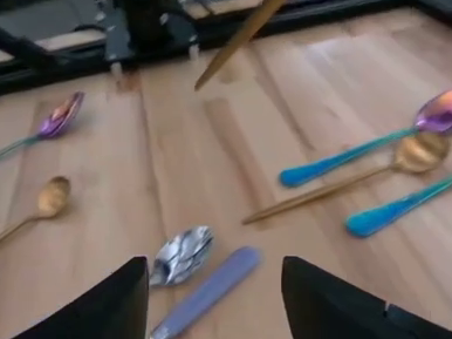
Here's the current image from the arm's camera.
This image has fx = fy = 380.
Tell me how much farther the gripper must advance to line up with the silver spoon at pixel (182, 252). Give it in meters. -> 0.140 meters
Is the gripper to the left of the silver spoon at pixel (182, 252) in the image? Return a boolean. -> False
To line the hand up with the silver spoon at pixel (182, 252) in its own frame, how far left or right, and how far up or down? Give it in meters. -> Left 0.013 meters, down 0.068 meters
